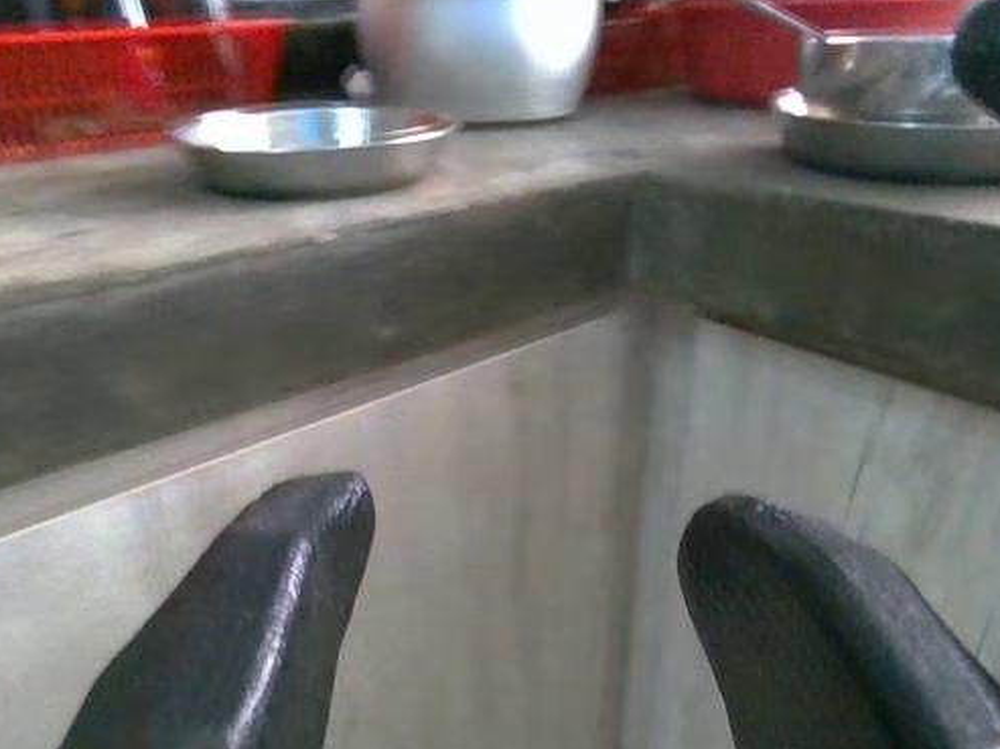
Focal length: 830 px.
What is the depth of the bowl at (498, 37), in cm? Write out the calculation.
Actual size ~ 20.5 cm
Opposite edges: (360, 37), (597, 37)
Size in pixels = 597 - 360 = 237 px
Distance = focal length * actual size / size in pixels = 830 * 20.5 / 237 = 71.8 cm
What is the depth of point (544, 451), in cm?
58.2
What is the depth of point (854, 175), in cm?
48.8
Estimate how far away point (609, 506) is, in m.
0.658
